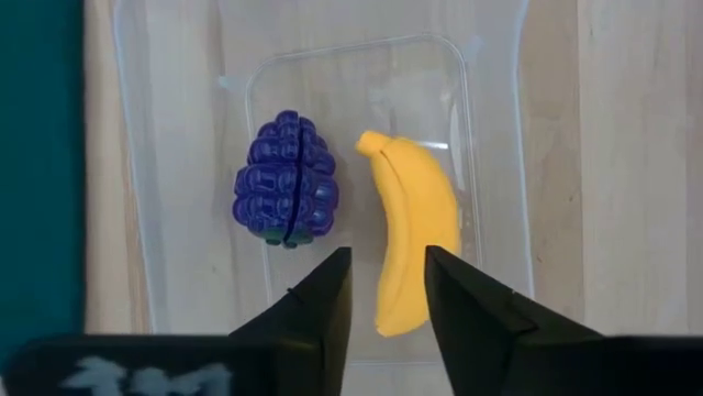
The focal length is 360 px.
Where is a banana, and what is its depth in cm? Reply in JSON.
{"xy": [413, 186], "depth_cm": 15.5}
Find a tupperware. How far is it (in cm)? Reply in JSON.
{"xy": [391, 66], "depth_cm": 18.7}
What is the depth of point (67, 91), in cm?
20.7
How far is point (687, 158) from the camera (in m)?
0.170
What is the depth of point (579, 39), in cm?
17.3
